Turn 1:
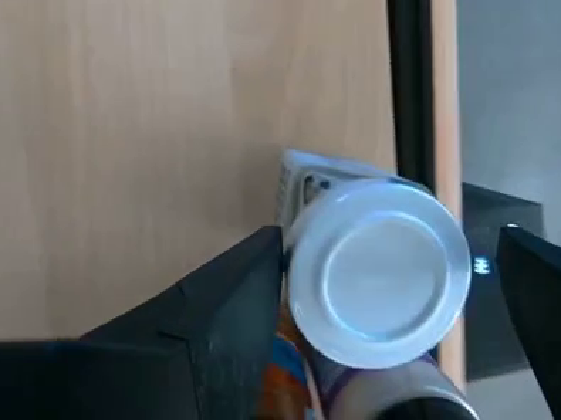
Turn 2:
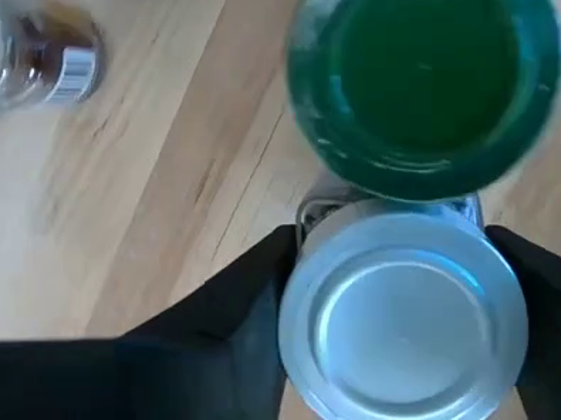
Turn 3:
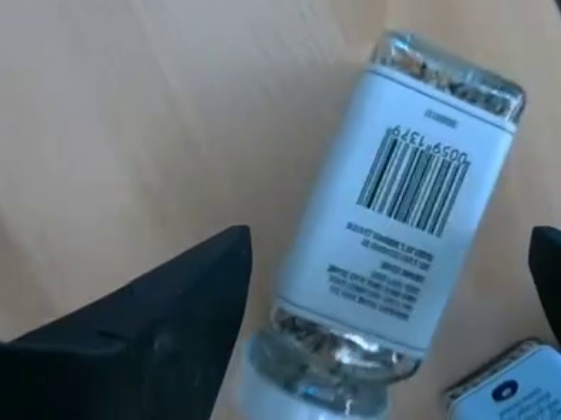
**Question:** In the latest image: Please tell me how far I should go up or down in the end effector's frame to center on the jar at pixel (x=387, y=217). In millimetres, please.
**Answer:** 5 mm up.

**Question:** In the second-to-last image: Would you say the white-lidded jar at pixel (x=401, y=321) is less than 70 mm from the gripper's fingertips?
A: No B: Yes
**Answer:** B

